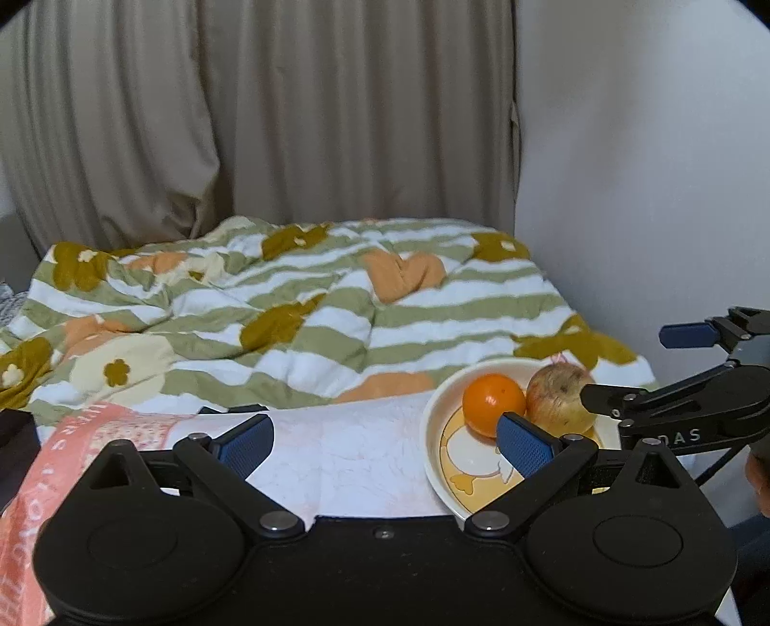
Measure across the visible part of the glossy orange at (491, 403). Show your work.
True span ≈ 5.7 cm
Edges: (466, 423), (517, 383)
Span in the image = √((517 − 466)² + (423 − 383)²) = 65 px
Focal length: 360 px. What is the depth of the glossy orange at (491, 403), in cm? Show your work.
Depth = focal length × true span / span in the image = 360 × 5.7 / 65 = 31.6 cm
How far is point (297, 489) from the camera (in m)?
0.277
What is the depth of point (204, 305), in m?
0.797
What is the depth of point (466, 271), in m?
0.918
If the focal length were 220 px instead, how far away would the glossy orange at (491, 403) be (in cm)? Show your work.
Depth = focal length × true span / span in the image = 220 × 5.7 / 65 = 19.3 cm
